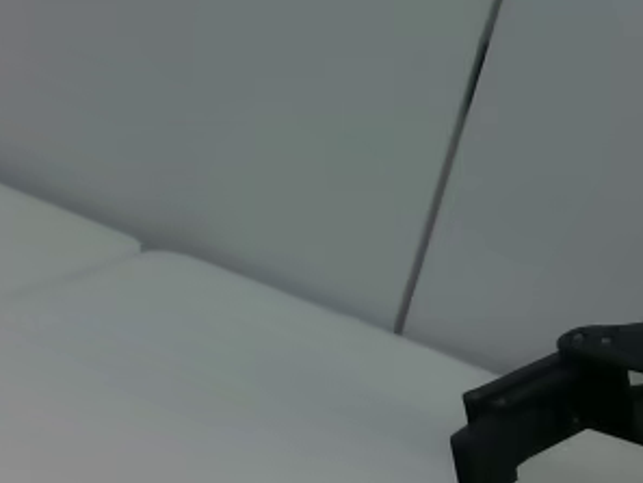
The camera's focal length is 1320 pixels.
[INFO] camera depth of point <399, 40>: 87.4 centimetres.
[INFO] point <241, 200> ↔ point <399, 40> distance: 16.0 centimetres.
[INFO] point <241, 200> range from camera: 92.8 centimetres.
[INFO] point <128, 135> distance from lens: 94.7 centimetres.
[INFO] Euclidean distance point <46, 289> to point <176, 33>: 23.4 centimetres.
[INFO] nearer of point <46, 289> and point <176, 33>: Point <46, 289>.
